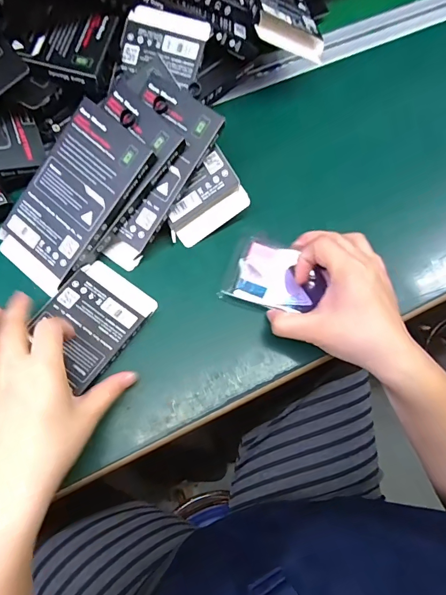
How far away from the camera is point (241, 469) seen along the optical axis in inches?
20.27

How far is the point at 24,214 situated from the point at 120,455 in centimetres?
22.9

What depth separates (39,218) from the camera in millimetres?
338

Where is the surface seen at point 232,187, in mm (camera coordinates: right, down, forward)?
(6, -99, 379)

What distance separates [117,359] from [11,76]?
260 mm

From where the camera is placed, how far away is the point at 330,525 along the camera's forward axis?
0.274 meters

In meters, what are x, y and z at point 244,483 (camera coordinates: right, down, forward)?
(0.030, 0.262, 0.502)

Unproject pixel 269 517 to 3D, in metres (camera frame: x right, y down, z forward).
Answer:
(0.042, 0.197, 0.319)

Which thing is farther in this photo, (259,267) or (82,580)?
(82,580)

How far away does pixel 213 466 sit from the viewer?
948 mm

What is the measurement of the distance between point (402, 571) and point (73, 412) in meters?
0.231

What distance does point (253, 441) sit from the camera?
50.9cm

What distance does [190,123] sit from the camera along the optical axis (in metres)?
0.357

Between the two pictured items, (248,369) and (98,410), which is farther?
(248,369)

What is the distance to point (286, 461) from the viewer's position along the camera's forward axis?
48.0 cm

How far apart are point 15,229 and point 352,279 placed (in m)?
0.294

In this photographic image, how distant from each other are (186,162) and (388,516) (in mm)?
333

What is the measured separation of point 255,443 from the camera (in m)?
0.505

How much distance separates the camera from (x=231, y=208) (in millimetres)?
384

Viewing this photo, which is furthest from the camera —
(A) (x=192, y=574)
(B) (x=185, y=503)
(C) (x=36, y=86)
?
(B) (x=185, y=503)

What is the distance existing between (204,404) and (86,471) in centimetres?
11.2

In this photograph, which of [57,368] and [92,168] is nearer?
[57,368]

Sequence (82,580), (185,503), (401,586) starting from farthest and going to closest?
(185,503) > (82,580) > (401,586)
